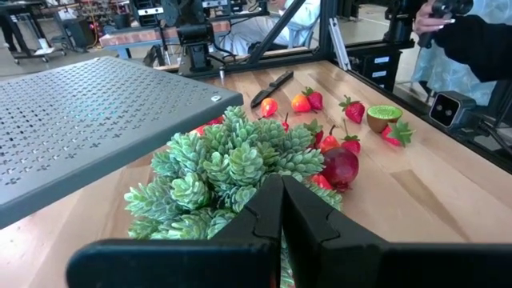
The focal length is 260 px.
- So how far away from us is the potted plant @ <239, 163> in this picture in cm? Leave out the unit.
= 14.8
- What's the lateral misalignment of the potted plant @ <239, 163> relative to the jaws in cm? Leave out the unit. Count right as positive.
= -2.1
